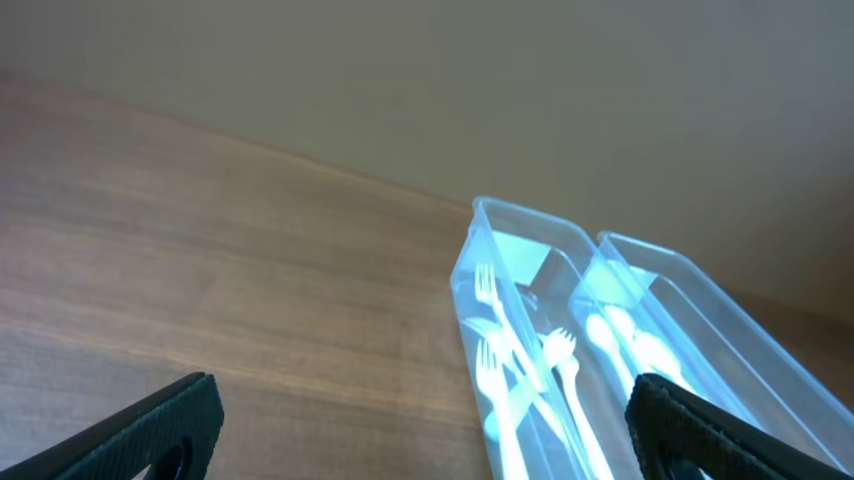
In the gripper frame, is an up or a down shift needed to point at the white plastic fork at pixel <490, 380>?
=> Move down.
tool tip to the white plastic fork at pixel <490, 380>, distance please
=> Close to 248 mm.
